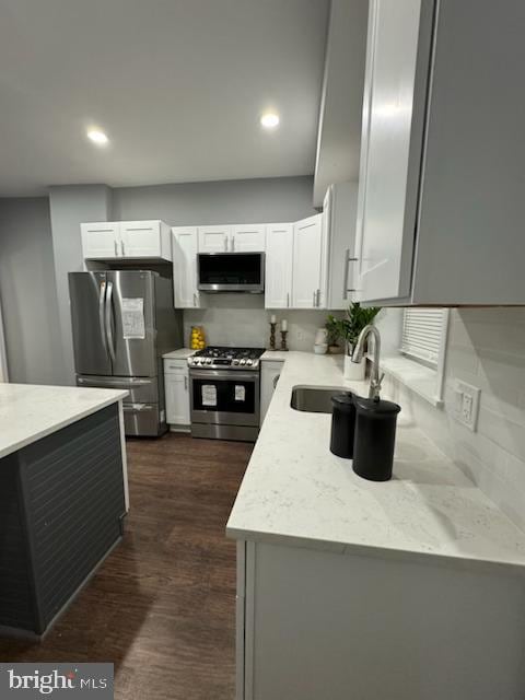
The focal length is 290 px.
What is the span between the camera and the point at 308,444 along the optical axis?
112cm

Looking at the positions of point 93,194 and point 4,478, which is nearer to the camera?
point 4,478

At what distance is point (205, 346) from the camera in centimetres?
356

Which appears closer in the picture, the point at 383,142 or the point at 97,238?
the point at 383,142

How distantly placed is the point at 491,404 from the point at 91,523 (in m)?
1.84

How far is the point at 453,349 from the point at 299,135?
7.53 feet

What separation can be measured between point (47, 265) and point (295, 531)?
182 inches

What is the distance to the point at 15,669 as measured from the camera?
3.64ft

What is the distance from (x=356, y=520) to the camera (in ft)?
2.34

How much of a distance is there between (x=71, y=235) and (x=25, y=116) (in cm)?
141

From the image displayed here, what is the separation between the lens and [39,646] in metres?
1.21

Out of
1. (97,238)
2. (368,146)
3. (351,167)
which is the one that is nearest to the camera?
(368,146)

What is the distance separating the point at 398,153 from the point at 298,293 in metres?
2.50

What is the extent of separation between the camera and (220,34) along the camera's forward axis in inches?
59.2

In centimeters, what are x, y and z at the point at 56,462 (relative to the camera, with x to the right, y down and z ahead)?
(-90, 49, 126)

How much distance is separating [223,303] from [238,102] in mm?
1908

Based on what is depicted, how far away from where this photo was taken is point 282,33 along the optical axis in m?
1.50

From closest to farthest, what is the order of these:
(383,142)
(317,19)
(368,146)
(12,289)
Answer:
(383,142), (368,146), (317,19), (12,289)

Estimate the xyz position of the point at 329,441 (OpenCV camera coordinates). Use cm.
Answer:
(26, 36, 113)

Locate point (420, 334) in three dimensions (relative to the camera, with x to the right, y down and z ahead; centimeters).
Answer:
(86, -9, 157)

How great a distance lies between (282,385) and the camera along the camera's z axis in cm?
195

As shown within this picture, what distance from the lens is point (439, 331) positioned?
134 centimetres

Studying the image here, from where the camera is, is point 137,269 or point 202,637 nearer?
point 202,637
